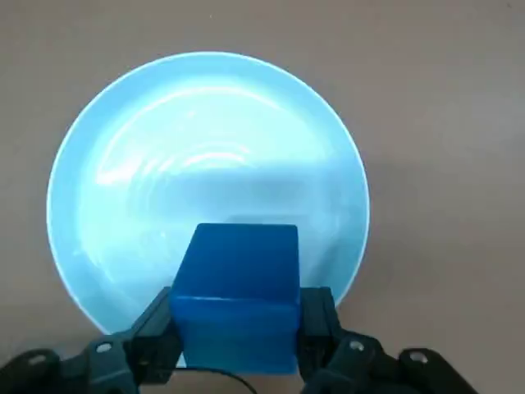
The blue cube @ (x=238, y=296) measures 45 millimetres across.
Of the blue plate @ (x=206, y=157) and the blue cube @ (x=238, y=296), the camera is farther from the blue plate.
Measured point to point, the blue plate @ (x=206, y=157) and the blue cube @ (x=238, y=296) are 111 millimetres apart.
